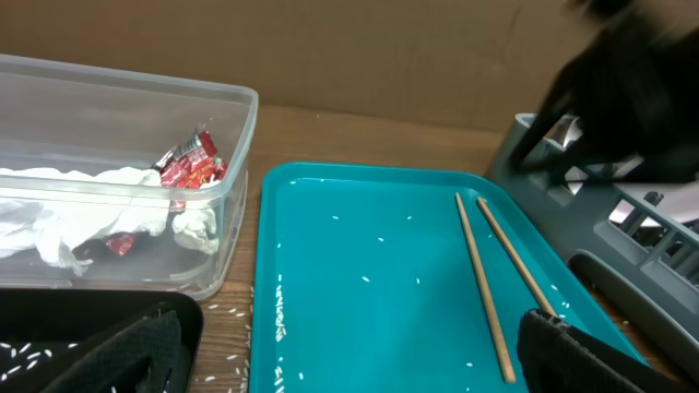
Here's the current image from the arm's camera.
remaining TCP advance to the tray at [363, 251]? 8.4 inches
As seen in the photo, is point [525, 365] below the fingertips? yes
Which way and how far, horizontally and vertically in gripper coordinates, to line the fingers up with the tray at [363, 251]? 0.5 inches to the right; 4.9 inches down
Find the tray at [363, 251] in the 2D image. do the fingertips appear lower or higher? lower
